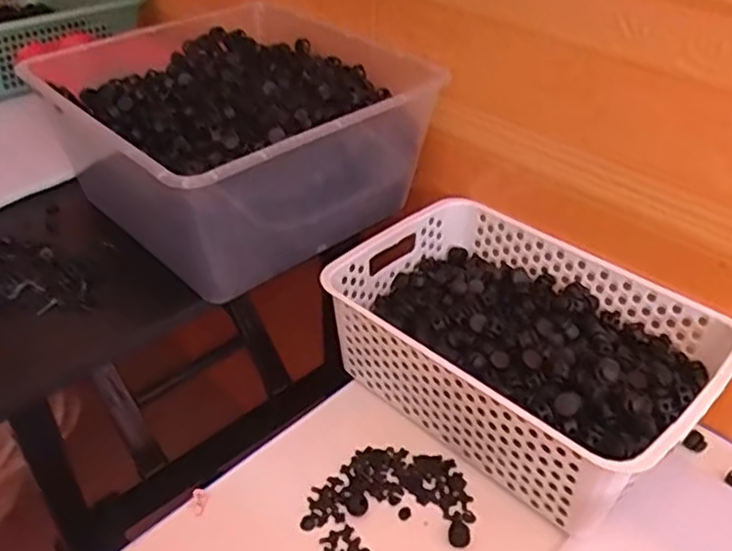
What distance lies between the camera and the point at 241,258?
1.965 ft

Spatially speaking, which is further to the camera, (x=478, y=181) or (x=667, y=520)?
(x=478, y=181)

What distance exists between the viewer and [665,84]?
0.531 meters

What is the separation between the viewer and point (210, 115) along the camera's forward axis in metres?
0.691

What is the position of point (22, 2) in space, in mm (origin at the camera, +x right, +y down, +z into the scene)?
(-560, -445, 1107)

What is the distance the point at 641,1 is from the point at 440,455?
39.4cm

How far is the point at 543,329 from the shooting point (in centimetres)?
59.3

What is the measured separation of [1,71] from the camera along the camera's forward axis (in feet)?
2.774

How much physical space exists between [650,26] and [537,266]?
0.784 ft

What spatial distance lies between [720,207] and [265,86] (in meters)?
0.448

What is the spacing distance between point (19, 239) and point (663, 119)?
1.936 ft

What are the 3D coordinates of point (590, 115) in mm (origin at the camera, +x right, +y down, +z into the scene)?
(193, -137, 596)

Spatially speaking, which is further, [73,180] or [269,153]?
[73,180]

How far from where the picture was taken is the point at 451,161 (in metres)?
0.719

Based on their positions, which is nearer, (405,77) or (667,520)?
(667,520)

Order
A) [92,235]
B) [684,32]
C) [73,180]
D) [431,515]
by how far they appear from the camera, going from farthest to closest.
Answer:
[73,180], [92,235], [431,515], [684,32]

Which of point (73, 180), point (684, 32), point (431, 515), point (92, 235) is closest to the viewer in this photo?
point (684, 32)

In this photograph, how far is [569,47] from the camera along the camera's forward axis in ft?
1.921

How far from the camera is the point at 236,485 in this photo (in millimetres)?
567

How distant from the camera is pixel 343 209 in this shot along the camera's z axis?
2.171 ft

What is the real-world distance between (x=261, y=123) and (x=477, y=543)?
16.81 inches

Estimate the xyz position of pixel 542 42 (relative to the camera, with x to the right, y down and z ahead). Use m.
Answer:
(0.154, -0.202, 0.604)

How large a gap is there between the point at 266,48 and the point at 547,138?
335 mm
